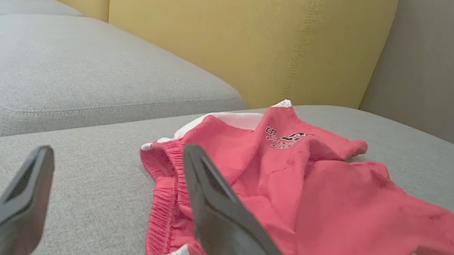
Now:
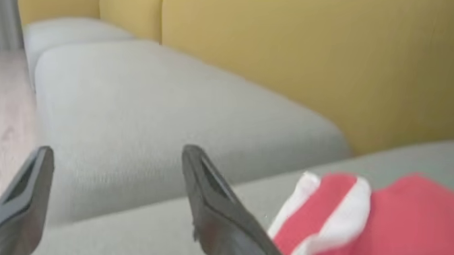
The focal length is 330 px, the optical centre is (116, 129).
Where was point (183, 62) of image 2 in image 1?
[122, 37]
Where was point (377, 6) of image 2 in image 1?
out of view
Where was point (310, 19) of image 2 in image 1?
[227, 2]
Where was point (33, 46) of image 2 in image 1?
out of view
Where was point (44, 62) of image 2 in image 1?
out of view
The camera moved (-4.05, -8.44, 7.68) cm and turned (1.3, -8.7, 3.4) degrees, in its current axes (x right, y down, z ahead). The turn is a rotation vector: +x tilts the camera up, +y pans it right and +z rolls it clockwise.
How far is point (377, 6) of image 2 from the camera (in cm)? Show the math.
In image 1: out of view, so can't triangulate
Depth ≈ 58.7 cm
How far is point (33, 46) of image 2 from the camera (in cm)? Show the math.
In image 1: out of view, so can't triangulate
Depth ≈ 169.3 cm
